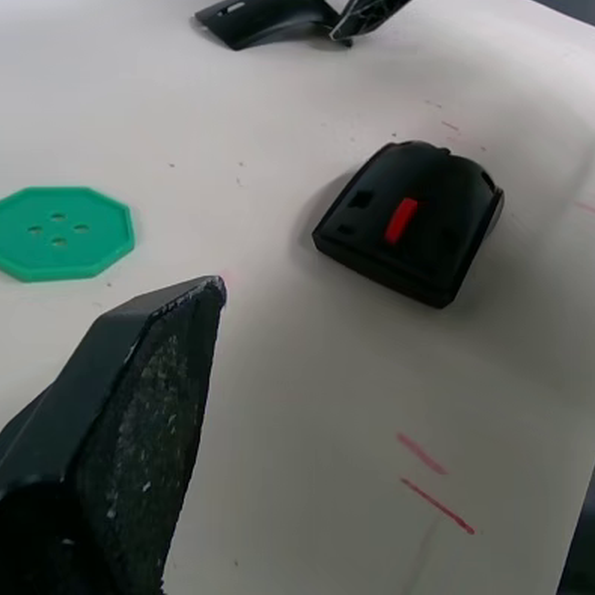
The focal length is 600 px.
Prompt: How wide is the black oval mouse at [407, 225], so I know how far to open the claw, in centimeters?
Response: Around 5.7 cm across.

